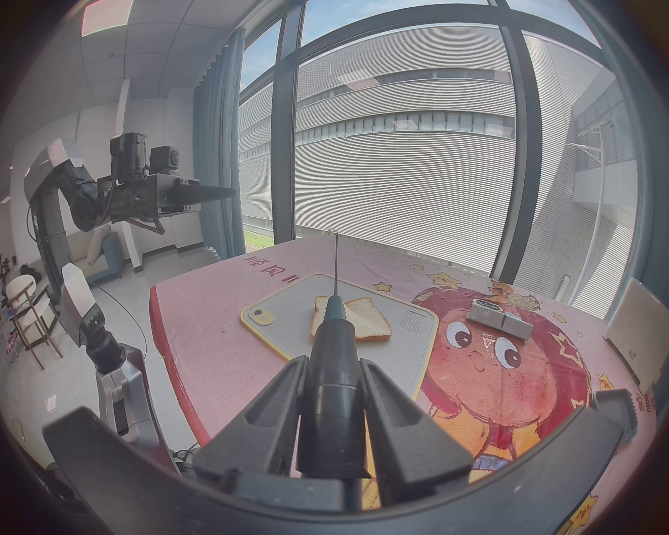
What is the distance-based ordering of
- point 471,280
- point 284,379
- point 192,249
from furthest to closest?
point 192,249, point 471,280, point 284,379

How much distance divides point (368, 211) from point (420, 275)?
0.66 m

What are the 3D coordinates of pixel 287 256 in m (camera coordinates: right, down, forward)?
(-0.130, -0.025, 0.495)

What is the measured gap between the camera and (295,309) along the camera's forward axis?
0.920ft

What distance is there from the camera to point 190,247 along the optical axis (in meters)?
2.59

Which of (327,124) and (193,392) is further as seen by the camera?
(327,124)

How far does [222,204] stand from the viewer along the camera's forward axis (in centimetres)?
155.1

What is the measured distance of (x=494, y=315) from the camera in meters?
0.23

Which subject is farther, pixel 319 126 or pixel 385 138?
pixel 319 126

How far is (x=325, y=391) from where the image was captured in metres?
0.06

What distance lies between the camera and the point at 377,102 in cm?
71.9

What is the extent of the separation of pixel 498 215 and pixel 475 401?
30.05 inches

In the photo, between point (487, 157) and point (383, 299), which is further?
point (487, 157)

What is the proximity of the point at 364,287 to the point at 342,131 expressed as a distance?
987 mm

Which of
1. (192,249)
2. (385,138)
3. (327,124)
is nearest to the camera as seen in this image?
(385,138)

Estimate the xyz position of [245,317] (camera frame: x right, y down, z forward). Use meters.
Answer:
(-0.136, 0.078, 0.255)

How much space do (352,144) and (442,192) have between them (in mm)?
555

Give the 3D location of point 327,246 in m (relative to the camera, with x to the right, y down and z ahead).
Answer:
(-0.022, -0.062, 0.585)

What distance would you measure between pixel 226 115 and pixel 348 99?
1.12 meters

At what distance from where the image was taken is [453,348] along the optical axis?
20.7 cm

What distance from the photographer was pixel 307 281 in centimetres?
36.6

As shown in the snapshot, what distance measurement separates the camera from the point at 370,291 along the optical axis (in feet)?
1.12

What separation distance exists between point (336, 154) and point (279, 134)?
482 millimetres
